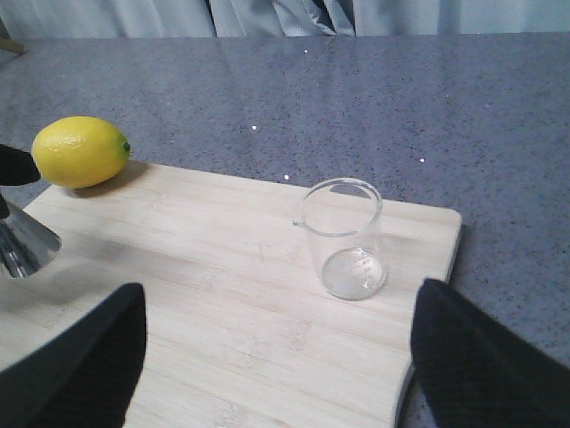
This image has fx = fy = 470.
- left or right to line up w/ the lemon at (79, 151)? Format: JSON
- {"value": "left"}
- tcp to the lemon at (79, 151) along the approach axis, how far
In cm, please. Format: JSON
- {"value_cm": 29.6}
